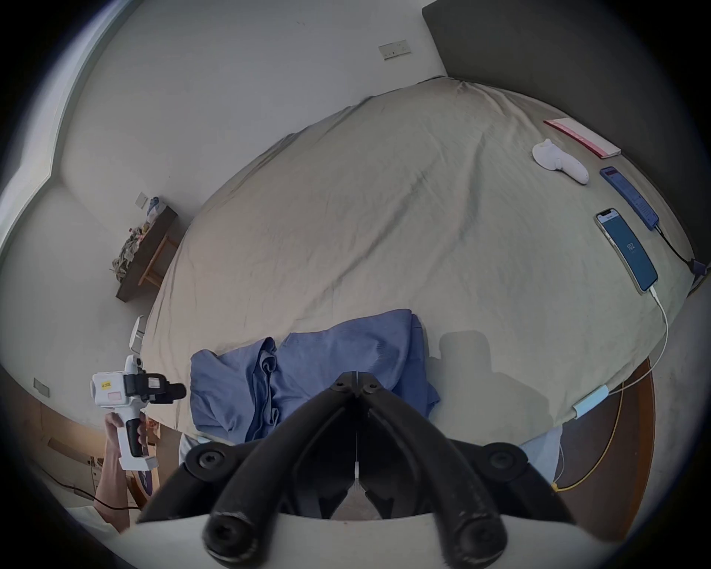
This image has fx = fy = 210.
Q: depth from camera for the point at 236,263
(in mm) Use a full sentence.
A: The distance from the camera to the point at 236,263 is 502 millimeters.
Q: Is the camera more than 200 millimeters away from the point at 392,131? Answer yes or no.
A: Yes
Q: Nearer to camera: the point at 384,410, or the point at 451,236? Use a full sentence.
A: For the point at 384,410 versus the point at 451,236, closer to the camera is the point at 384,410.
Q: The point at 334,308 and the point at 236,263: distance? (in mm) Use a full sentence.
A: The point at 334,308 and the point at 236,263 sit about 361 millimeters from each other.
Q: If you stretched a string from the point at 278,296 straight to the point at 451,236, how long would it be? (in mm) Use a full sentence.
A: Between the point at 278,296 and the point at 451,236, the distance is 303 millimeters.
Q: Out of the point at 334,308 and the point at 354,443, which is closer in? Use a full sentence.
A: Comparing the point at 334,308 with the point at 354,443, the nearer to the camera is the point at 354,443.
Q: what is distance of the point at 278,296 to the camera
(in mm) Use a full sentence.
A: Seen from the camera, the point at 278,296 lies at a depth of 363 millimeters.
